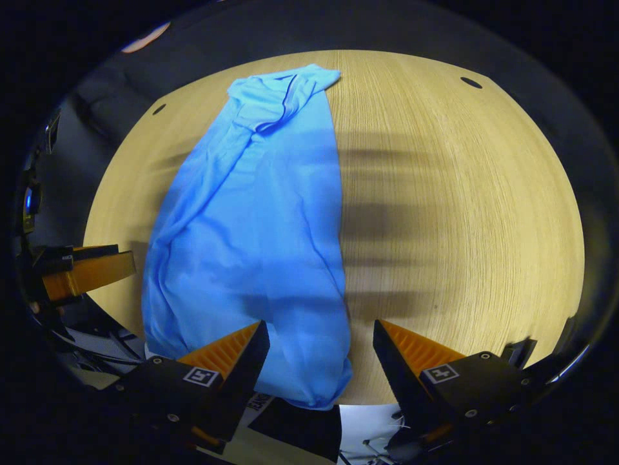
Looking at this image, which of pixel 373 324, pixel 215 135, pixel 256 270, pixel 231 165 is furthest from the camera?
pixel 215 135

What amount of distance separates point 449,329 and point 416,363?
102mm

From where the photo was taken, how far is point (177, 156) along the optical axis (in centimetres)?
27.4

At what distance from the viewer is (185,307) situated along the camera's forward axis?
0.599 ft

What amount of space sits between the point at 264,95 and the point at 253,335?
35.1 centimetres

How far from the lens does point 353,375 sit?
14.4cm

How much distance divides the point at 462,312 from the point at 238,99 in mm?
453

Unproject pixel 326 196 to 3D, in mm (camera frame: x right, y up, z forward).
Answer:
(16, 38, 189)

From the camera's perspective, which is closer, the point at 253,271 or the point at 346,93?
the point at 253,271

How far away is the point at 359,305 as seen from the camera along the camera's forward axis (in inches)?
6.41

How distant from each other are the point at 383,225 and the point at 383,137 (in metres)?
0.122

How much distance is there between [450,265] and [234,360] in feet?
0.614

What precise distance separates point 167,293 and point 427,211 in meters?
0.300

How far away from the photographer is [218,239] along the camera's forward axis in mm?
197

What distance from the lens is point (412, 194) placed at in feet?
0.585

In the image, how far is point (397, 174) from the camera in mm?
187

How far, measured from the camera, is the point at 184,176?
0.242 m

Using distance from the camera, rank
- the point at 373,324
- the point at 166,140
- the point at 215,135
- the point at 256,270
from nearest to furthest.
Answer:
the point at 373,324 → the point at 256,270 → the point at 215,135 → the point at 166,140

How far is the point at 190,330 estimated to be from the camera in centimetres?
17.4

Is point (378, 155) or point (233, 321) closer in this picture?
point (233, 321)

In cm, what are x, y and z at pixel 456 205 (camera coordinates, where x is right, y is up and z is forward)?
(14.5, 3.1, 16.5)

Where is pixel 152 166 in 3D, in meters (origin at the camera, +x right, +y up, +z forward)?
(-0.307, 0.148, 0.294)

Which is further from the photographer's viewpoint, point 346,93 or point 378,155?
point 346,93
